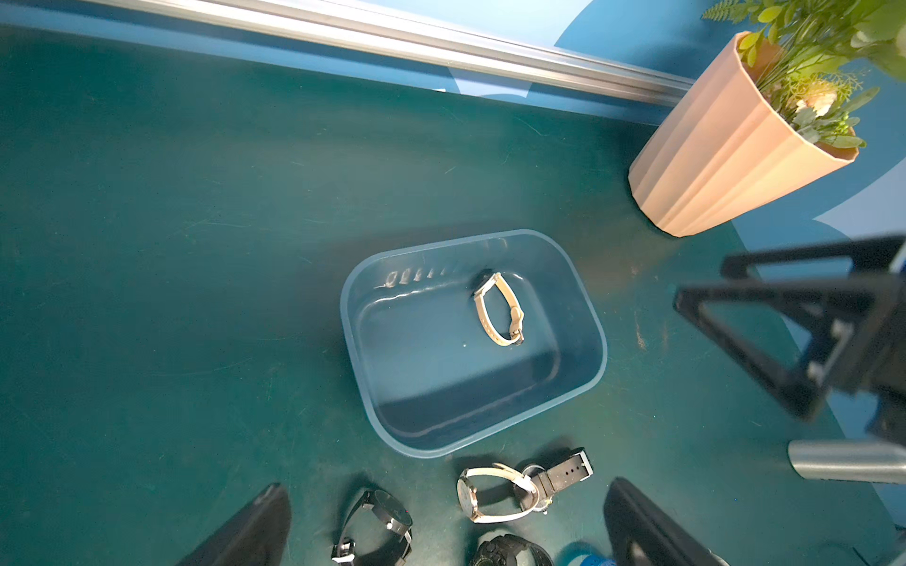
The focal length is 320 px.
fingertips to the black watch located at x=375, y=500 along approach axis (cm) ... 8.9
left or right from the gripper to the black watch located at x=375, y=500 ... left
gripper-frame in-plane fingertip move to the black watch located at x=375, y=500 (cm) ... 5.6 left and 15.1 down
